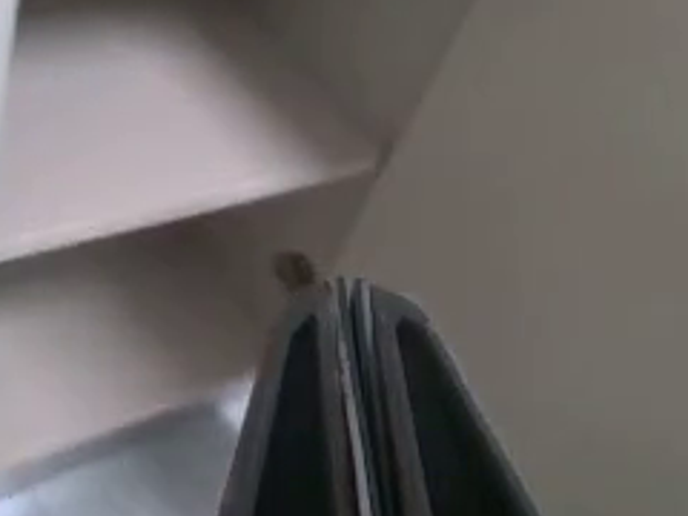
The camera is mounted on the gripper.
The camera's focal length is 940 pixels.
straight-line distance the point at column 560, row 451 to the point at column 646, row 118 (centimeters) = 25
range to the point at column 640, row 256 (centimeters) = 58
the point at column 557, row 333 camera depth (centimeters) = 64
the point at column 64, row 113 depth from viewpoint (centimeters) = 64
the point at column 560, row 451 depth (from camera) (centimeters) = 67
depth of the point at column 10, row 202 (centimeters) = 56
